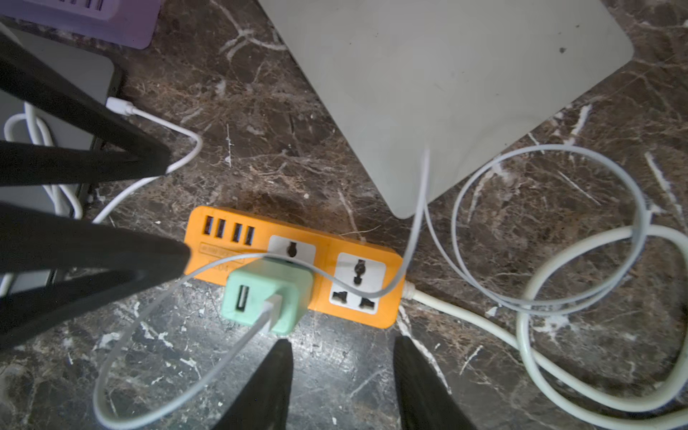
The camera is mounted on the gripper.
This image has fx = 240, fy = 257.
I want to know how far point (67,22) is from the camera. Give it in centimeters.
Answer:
20.0
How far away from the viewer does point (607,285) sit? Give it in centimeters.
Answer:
18.1
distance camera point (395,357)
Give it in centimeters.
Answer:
9.4
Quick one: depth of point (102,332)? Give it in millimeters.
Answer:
207
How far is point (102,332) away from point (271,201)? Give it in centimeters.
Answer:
18.1
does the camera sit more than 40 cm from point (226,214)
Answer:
no
